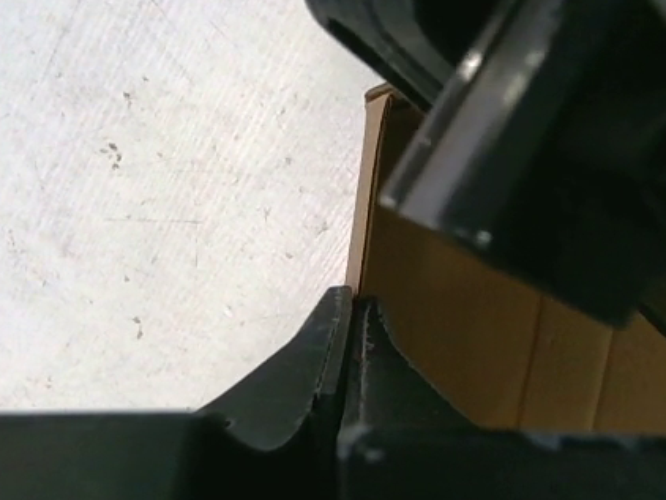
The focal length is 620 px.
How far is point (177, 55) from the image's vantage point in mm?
264

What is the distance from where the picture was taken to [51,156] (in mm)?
291

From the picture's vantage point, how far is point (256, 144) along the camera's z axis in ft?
0.849

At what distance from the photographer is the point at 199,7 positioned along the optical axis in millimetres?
258

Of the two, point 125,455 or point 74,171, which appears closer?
point 125,455

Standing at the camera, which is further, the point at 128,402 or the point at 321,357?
the point at 128,402

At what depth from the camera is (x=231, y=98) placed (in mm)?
259

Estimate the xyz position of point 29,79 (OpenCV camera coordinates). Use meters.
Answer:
(-0.138, -0.078, 0.289)

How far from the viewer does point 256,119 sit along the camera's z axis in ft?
0.844

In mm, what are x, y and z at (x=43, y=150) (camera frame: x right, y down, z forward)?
(-132, -46, 292)

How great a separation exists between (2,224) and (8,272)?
0.023 meters

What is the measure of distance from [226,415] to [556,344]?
14.0 centimetres

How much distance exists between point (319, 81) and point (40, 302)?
17.2cm

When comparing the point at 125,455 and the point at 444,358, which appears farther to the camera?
the point at 444,358

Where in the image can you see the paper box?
(362, 201)

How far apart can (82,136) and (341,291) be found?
0.189m

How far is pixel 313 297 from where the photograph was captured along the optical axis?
0.261m

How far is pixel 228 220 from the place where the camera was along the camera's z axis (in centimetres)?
26.8
